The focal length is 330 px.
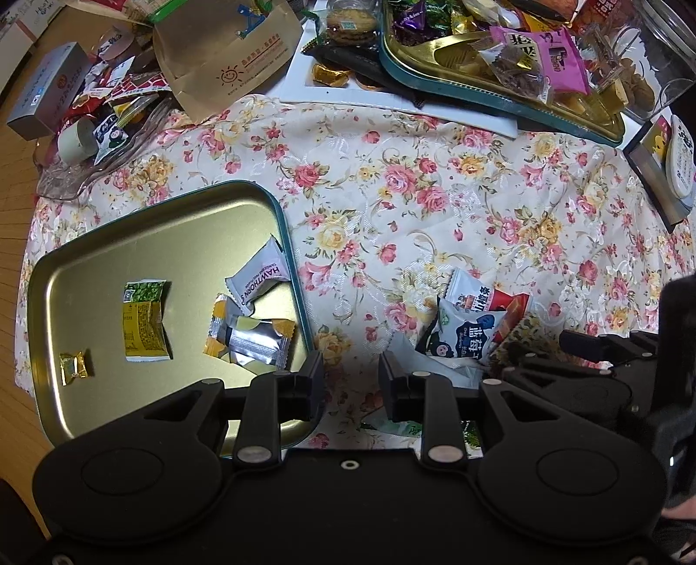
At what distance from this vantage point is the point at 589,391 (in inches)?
4.62

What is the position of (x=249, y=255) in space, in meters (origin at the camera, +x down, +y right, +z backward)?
(-0.023, -0.083, -0.254)

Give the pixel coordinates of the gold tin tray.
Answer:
(65,278)

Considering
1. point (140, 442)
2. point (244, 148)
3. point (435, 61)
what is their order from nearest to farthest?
point (140, 442) < point (435, 61) < point (244, 148)

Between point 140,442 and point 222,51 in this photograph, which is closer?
point 140,442

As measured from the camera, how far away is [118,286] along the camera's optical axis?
24.9cm

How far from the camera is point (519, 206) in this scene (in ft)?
0.860

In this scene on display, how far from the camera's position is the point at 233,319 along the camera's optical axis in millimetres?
232

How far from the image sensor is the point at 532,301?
0.807ft

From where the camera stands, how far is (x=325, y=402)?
9.45 inches

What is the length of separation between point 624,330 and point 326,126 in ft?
1.146

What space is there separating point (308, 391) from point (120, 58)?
42.9 centimetres

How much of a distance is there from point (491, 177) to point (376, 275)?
141mm

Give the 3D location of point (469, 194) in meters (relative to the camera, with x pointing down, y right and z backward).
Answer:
(-0.077, 0.102, -0.261)

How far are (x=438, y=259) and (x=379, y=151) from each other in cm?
10.8

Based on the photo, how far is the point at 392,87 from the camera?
0.254m

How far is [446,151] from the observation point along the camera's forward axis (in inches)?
10.65

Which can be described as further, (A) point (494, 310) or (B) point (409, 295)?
(B) point (409, 295)
